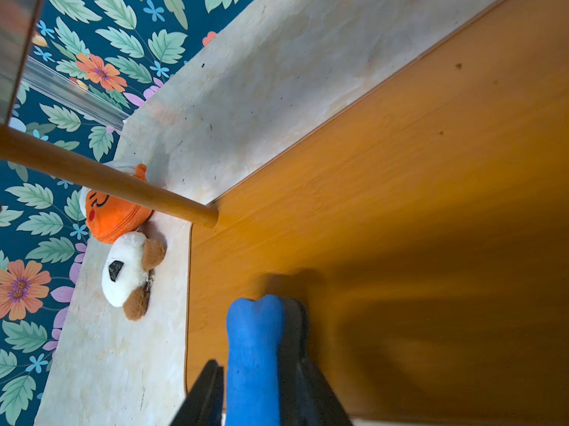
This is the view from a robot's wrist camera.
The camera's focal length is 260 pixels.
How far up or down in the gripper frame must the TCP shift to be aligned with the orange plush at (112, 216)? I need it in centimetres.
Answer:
It's 3.2 centimetres down in the gripper's frame.
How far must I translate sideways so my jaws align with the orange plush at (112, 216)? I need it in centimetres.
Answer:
Should be 15.6 centimetres left.
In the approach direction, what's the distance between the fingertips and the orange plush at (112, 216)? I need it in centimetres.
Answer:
19.6 centimetres in the pointing direction.
